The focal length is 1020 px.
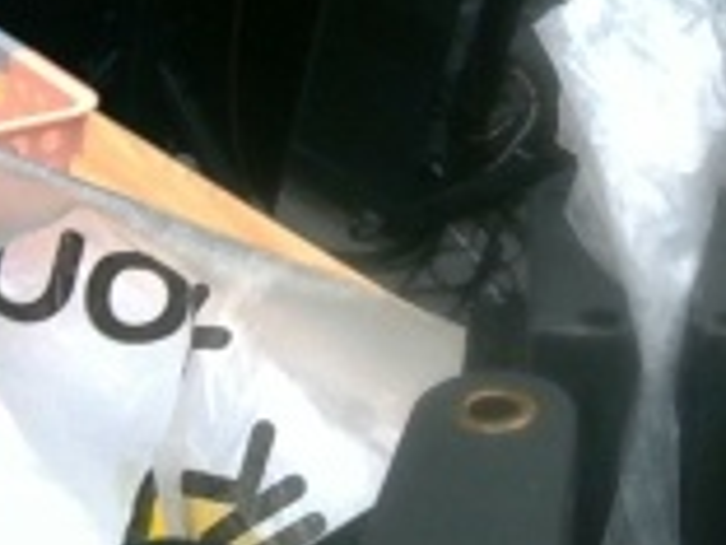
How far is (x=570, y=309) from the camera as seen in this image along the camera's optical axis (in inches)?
3.21

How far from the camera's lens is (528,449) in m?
0.069

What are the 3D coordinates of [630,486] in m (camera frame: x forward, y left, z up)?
(0.081, -0.022, -0.017)

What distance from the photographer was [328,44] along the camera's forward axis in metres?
1.564

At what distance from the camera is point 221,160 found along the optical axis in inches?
65.71

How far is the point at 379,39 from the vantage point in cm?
160.9

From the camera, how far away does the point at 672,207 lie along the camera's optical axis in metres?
0.086

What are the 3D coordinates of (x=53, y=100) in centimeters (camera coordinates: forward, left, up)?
(48.5, 13.7, 7.9)

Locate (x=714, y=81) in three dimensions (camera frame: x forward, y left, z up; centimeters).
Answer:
(9.3, -3.4, 1.8)

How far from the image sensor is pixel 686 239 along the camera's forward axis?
8.5 cm

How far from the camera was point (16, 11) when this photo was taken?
1.533m

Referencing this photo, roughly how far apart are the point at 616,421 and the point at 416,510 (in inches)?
0.93

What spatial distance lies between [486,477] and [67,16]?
161.6cm

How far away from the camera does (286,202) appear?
1723mm
